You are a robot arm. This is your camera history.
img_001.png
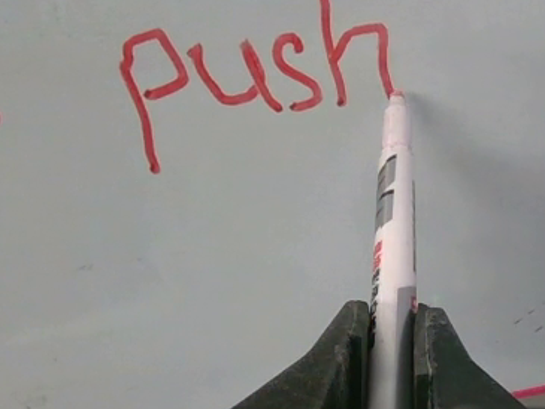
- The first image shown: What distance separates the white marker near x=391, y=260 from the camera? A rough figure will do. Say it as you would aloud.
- Fifteen centimetres
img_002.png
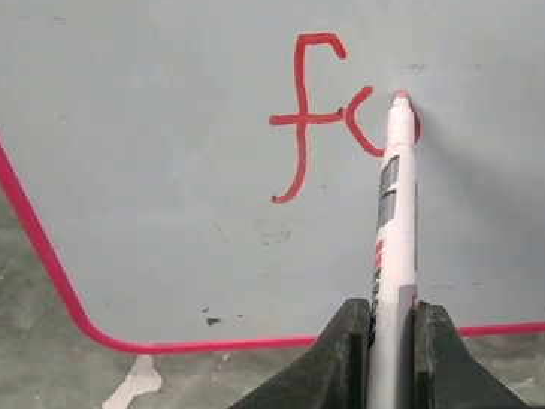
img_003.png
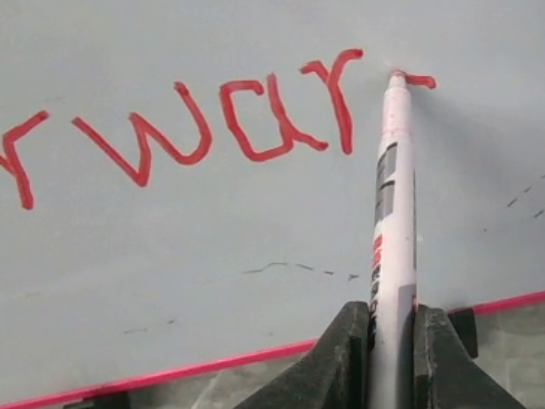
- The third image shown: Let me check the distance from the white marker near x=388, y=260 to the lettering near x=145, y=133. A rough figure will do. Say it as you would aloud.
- Nine centimetres
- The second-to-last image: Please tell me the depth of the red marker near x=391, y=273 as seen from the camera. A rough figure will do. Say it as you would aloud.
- Fourteen centimetres
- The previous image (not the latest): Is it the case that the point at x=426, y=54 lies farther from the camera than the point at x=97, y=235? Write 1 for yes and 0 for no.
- 0
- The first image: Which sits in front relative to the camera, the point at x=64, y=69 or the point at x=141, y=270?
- The point at x=64, y=69
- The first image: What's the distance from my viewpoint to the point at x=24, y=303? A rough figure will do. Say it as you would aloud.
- Twenty-seven centimetres
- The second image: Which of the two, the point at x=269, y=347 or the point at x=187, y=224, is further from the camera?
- The point at x=269, y=347
